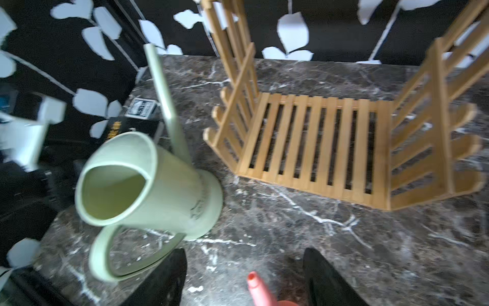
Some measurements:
The gripper is lined up with the handle at pixel (x=102, y=270) once it moves 0.142 m left and 0.085 m down.
The approach-axis offset between the TCP and the handle at pixel (x=102, y=270) is 0.043 m.
